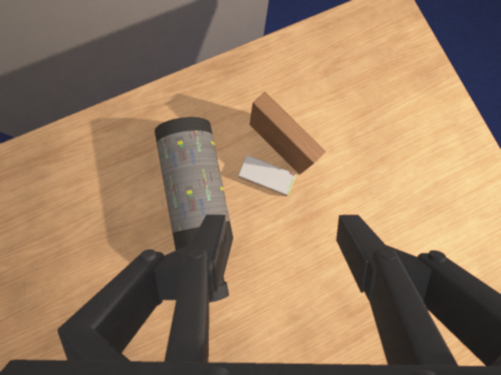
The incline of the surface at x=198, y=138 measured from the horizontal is 32°.
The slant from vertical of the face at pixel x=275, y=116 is 90°.
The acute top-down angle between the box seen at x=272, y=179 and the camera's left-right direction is 21°.
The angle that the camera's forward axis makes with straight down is 8°.
